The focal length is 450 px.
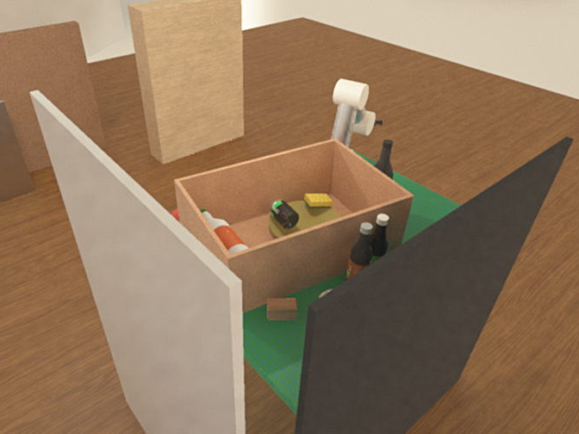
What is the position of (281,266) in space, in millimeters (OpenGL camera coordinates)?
(-22, -134, -1225)

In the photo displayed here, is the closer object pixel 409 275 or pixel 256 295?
pixel 409 275

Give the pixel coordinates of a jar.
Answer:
(283,213)

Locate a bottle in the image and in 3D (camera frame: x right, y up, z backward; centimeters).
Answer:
(360, 251), at (19.2, -9.5, -124.3)

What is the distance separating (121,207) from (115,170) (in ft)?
0.241

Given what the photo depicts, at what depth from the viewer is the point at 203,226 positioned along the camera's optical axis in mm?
1218

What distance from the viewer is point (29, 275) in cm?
245.9

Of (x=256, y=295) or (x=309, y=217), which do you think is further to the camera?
(x=309, y=217)

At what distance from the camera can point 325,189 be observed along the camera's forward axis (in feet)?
5.675

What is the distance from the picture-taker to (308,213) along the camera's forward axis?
1.619 m

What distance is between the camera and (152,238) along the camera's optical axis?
755mm

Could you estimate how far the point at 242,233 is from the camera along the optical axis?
1.520 metres

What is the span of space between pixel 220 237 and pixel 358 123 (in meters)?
0.769

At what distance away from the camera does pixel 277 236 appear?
58.49 inches

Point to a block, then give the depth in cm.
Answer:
(282, 309), 121.3 cm

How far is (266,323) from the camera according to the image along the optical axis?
1.228 m

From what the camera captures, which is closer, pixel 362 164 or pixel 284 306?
pixel 284 306

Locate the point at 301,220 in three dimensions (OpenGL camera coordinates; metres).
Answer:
(0.043, -0.014, -1.586)

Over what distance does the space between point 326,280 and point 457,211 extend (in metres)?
0.464

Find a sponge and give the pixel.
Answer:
[317,201]

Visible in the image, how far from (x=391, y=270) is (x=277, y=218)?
0.636 metres
